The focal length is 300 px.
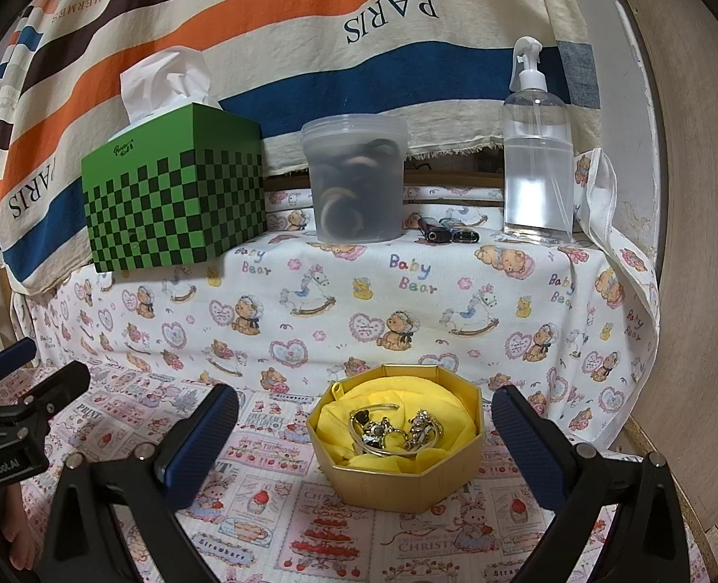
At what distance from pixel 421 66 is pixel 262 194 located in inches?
8.62

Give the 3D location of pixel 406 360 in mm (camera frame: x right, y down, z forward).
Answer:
(40, 59, 248)

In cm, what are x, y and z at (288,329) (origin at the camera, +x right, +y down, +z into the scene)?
(-6.0, 3.3, 25.0)

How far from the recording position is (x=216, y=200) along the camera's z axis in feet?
0.73

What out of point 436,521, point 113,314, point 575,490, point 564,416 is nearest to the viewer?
point 575,490

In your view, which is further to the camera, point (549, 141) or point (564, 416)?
point (564, 416)

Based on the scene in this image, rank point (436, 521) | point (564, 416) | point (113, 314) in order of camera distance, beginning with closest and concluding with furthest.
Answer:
point (436, 521) < point (564, 416) < point (113, 314)

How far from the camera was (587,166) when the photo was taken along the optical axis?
8.04 inches

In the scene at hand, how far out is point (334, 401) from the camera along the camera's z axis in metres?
0.23

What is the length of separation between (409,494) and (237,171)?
29.5 cm

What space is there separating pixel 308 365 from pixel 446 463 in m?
0.15

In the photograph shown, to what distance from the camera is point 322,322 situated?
24.6cm

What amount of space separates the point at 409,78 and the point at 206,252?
0.24 m

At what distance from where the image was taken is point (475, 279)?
0.686ft

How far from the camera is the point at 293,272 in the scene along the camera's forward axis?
233 millimetres

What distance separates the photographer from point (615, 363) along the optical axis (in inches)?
8.57

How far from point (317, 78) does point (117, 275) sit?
1.013 ft

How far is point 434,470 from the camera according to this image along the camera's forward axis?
0.14 meters

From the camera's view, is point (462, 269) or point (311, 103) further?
point (311, 103)

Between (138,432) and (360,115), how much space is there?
1.103ft

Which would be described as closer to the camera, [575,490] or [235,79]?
[575,490]

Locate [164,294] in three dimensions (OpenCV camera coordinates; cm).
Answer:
(-19.5, 0.2, 25.5)

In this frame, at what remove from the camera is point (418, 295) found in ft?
0.72
